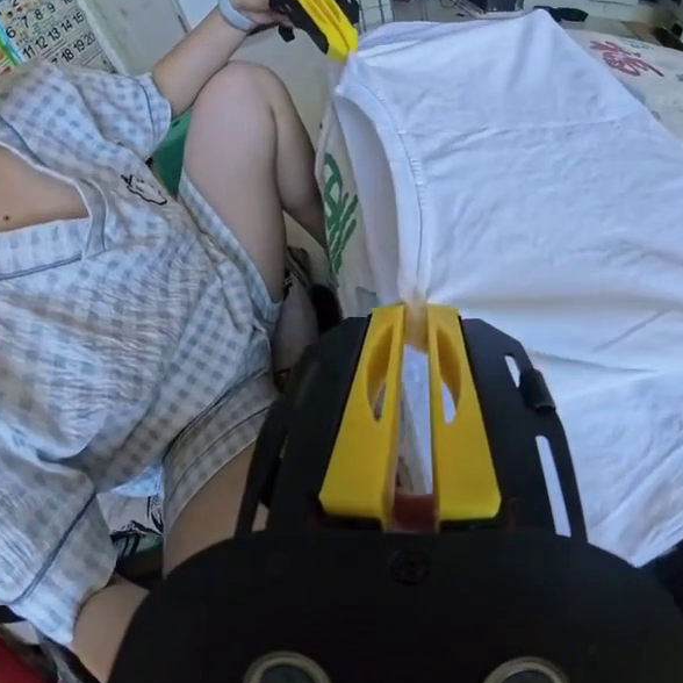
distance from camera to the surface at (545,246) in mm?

191

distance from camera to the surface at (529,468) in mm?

59

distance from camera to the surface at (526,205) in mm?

205

